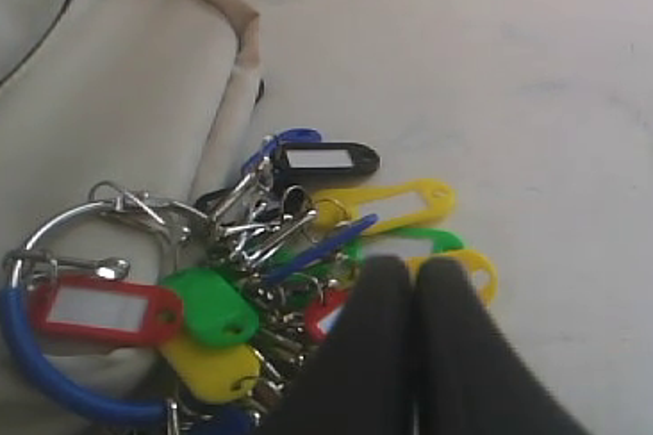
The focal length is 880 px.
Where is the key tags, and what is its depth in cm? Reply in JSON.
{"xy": [211, 312], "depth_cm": 29.5}
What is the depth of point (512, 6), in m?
0.482
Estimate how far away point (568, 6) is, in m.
0.479
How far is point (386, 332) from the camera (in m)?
0.094
